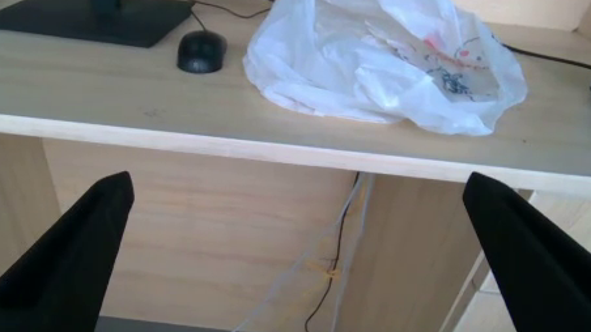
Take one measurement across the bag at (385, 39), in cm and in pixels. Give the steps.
Physical span ~ 27.7 cm
Edges: (265, 22), (514, 58)
Apparent span = sqrt((514 - 265)**2 + (58 - 22)**2) = 252 px
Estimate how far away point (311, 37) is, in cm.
39.8
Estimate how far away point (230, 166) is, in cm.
90.9
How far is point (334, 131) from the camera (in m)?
0.394
